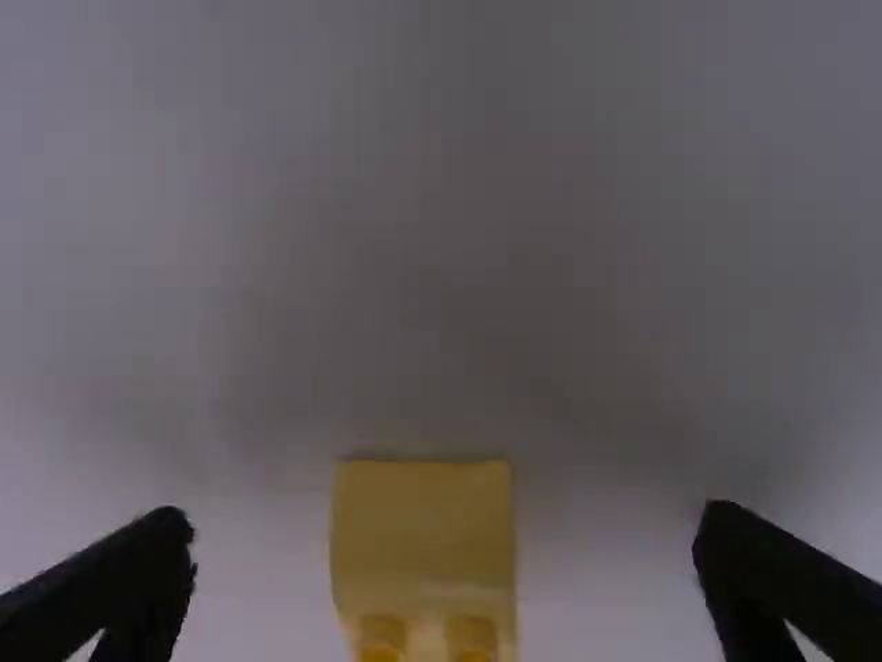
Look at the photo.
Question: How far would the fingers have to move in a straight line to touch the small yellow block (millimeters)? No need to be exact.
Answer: 4

